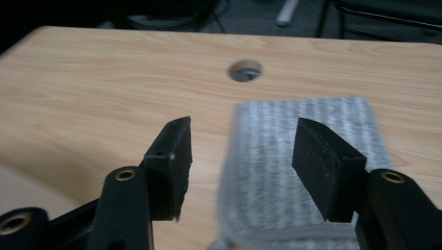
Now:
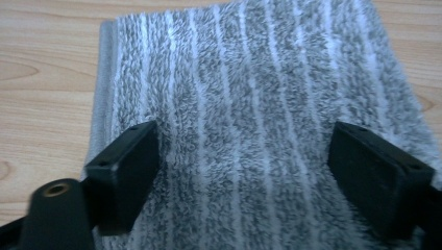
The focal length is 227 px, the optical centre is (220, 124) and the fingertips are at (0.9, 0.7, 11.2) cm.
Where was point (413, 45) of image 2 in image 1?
[399, 129]
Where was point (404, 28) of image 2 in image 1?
[395, 119]
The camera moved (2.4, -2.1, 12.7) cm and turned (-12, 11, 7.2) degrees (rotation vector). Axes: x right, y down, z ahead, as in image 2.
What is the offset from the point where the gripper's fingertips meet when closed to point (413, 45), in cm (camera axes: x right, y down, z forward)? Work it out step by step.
Same point in image 1: (399, 129)
Lens distortion: small
Without the rotation = (399, 129) rotated by (12, -11, -7.2) degrees = (337, 65)
Disparity in x = 337 - 413 = -76 px
Pixels from centre = 337 - 220 = 117 px
Depth = (focal length * move right - pixels from centre * move ahead) / disparity = (227 * 2.4 - 117 * 12.7) / (-76) = (544.8 - 1485.9) / (-76) = -941.1 / (-76) = 12.4 cm
Right of the camera = (x - centre x) * depth / focal length = (413 - 220) * 12.4 / 227 = 10.5 cm
Down from the camera = (y - centre y) * depth / focal length = (45 - 124) * 12.4 / 227 = -4.3 cm
Offset = (right, down, depth) - fingertips = (10.5, -4.3, 12.4) - (0.9, 0.7, 11.2) = (9.6, -5.0, 1.2) cm
If I closed now, would that point be between the fingertips? no
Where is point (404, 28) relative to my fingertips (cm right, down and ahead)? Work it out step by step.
Same point in image 1: (395, 119)
Lens distortion: small
Without the rotation = (395, 119) rotated by (12, -11, -7.2) degrees = (334, 56)
Disparity in x = 334 - 404 = -70 px
Pixels from centre = 334 - 220 = 114 px
Depth = (focal length * move right - pixels from centre * move ahead) / disparity = (227 * 2.4 - 114 * 12.7) / (-70) = (544.8 - 1447.8) / (-70) = -903 / (-70) = 12.9 cm
Right of the camera ≈ 10.6 cm
Down from the camera ≈ -5.5 cm
Offset = (right, down, depth) - fingertips = (10.6, -5.5, 12.9) - (0.9, 0.7, 11.2) = (9.7, -6.2, 1.7) cm
If I closed now, would that point be between the fingertips? no
